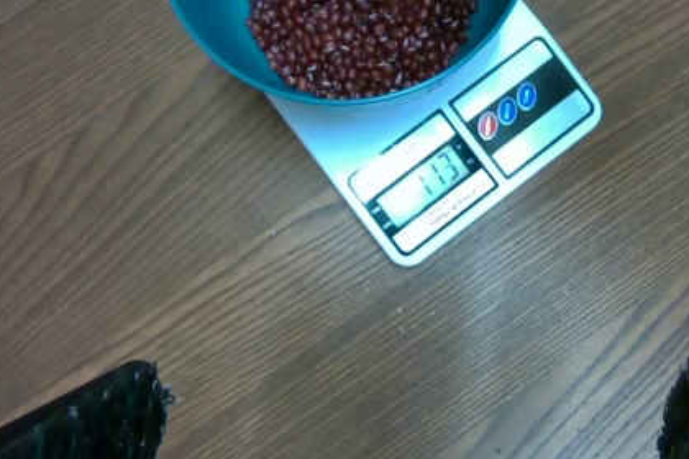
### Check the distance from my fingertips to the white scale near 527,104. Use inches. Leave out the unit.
9.4

